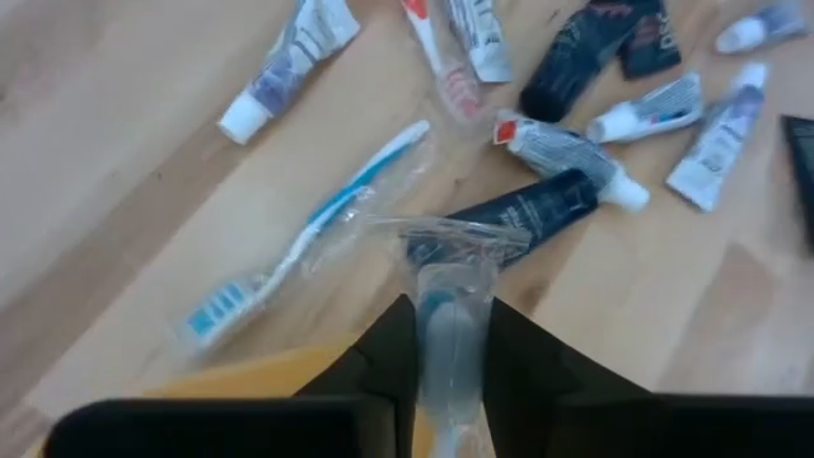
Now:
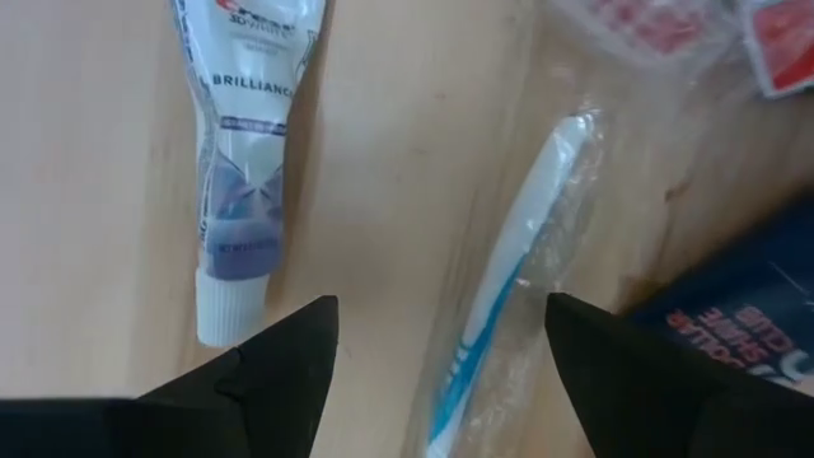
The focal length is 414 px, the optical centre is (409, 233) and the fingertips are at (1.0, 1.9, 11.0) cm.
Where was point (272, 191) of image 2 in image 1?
[296, 81]
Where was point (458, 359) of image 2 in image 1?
[334, 195]
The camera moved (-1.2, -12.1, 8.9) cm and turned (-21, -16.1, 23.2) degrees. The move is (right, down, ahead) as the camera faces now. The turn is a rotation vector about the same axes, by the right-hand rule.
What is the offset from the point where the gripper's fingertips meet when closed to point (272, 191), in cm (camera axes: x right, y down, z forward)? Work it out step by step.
Match in image 1: (296, 81)
Lens distortion: small
With the camera's turn undone = (296, 81) rotated by (21, 16.1, -23.2) degrees = (312, -59)
Shift in y = -59 - 191 = -250 px
Pixels from centre = -59 - 233 = -292 px
Depth = (focal length · move down - pixels from centre · move ahead) / shift = (414 · (-12.1) - (-292) · 8.9) / (-250) = (-5009.4 - (-2598.8)) / (-250) = -2410.6 / (-250) = 9.6 cm
Right of the camera = (x - centre x) · depth / focal length = (272 - 409) · 9.6 / 414 = -3.2 cm
Down from the camera = (y - centre y) · depth / focal length = (191 - 233) · 9.6 / 414 = -1.0 cm
Offset = (right, down, depth) - fingertips = (-3.2, -1.0, 9.6) - (1.0, 1.9, 11.0) = (-4.2, -2.9, -1.4) cm
Would the fingertips close on that exact spot? no
